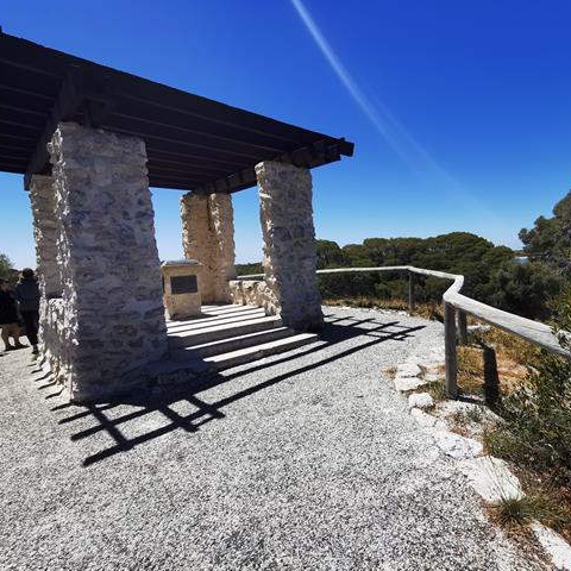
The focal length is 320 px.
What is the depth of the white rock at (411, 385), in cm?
364.8
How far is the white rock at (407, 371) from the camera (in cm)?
401.2
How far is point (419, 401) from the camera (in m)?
3.219
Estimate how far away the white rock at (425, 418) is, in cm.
293.8
